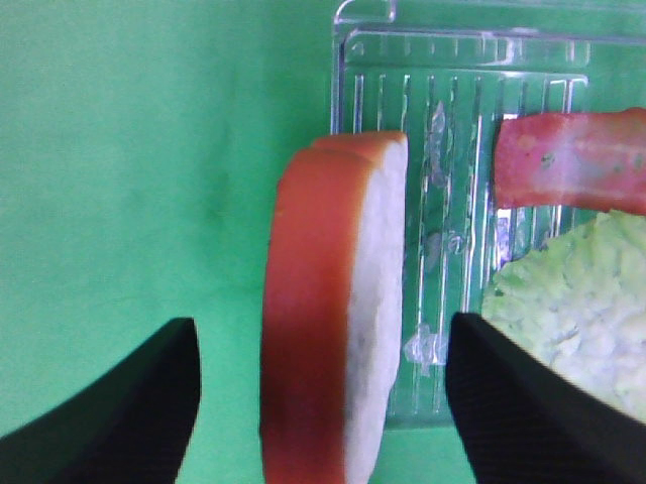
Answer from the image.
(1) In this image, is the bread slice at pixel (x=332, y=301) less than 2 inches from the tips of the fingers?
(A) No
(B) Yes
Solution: (B)
